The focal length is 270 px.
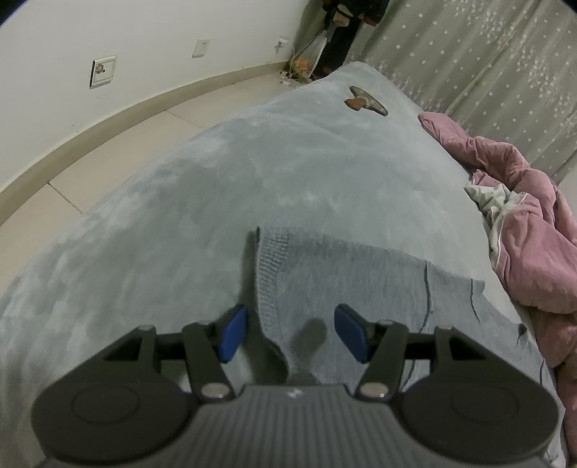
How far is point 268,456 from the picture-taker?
0.04 m

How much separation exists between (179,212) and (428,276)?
24.5 centimetres

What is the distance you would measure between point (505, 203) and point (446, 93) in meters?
1.75

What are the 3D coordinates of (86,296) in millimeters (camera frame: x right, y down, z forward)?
(-108, 25, 108)

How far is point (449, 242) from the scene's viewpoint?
1.202 feet

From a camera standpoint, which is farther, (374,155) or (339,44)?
(339,44)

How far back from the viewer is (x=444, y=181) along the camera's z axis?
1.817ft

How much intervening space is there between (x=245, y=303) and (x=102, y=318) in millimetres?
84

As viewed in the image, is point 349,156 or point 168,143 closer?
point 349,156

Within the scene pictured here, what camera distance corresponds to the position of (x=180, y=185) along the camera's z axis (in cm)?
17.5

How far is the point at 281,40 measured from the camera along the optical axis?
1.46 meters

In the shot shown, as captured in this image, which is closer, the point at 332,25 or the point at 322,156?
the point at 322,156

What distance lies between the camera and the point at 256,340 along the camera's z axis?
0.490 feet

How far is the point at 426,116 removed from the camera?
2.971 feet

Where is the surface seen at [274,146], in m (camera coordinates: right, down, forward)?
(-0.020, -0.104, 0.260)

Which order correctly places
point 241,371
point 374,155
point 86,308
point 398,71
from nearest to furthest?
point 86,308 < point 241,371 < point 374,155 < point 398,71

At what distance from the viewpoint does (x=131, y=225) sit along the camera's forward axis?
0.14 meters

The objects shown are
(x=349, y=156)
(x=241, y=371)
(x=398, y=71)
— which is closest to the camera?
(x=241, y=371)

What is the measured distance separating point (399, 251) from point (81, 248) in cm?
26.7

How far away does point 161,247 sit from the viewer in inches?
5.73

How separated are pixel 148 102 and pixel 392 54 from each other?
1836 millimetres

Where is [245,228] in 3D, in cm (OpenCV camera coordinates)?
(-3.4, -1.4, 18.6)

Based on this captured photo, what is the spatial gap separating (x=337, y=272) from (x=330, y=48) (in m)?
2.20
